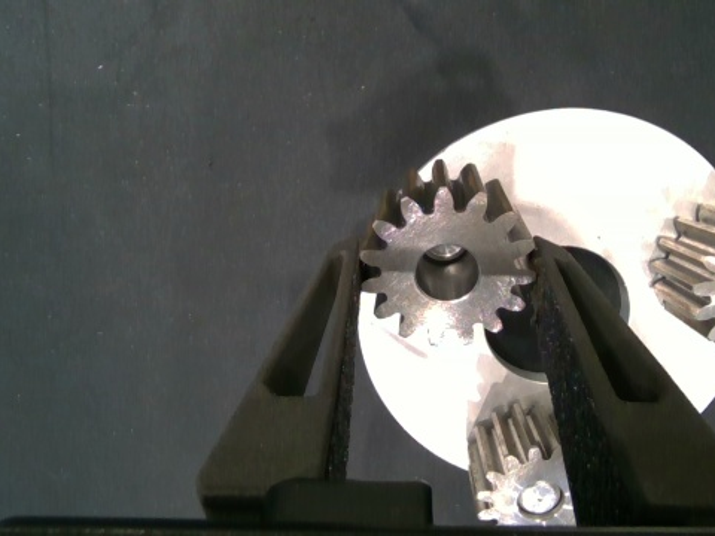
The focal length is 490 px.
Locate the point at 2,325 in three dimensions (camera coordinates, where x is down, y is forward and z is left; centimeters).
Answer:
(2.1, 18.7, 12.8)

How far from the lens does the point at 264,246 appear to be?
0.170 meters

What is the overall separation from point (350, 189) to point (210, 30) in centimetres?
6.5

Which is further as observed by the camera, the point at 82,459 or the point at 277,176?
the point at 82,459

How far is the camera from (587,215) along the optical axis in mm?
151

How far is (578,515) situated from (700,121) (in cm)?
13.4

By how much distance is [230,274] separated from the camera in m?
0.174

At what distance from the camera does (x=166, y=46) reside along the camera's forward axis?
0.511ft

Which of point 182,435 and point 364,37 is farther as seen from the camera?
point 182,435

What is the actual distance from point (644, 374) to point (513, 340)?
9.0cm

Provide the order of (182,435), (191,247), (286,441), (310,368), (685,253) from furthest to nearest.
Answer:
(182,435) → (191,247) → (685,253) → (310,368) → (286,441)

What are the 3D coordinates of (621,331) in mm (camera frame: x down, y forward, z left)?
(12, 88, -51)

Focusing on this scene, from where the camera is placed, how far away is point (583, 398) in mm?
80

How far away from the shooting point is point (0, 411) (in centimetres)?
19.7

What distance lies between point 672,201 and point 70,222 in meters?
0.200

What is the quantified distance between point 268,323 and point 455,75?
106mm

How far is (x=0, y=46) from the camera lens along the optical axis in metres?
0.161

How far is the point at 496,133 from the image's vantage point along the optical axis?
14.4cm

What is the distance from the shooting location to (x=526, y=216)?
0.504ft

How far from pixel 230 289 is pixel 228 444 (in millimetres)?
108

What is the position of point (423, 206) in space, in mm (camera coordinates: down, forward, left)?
(-14, 112, -16)

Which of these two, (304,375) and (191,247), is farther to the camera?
(191,247)

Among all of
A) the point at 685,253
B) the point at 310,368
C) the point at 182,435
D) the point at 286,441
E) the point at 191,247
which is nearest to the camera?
the point at 286,441
